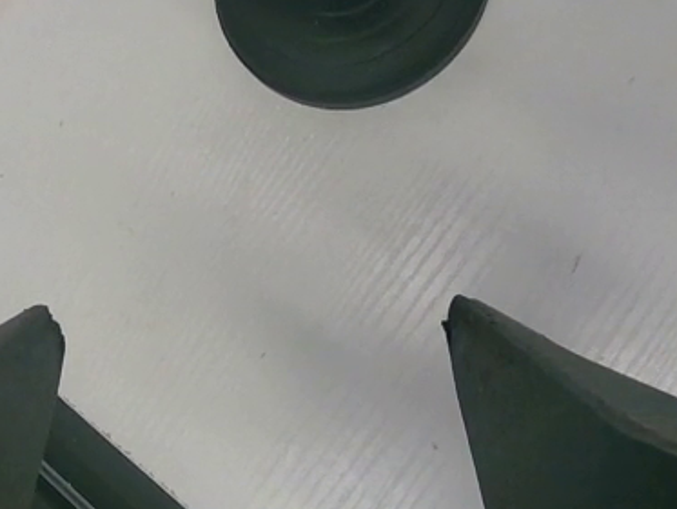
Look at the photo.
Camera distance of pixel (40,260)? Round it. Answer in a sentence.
The estimated depth of pixel (40,260) from the camera is 31 centimeters.

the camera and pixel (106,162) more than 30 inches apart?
No.

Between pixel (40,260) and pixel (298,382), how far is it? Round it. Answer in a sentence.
The real-world distance between pixel (298,382) and pixel (40,260) is approximately 13 centimeters.

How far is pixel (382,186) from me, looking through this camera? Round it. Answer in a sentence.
The camera sees pixel (382,186) at a depth of 28 centimeters.

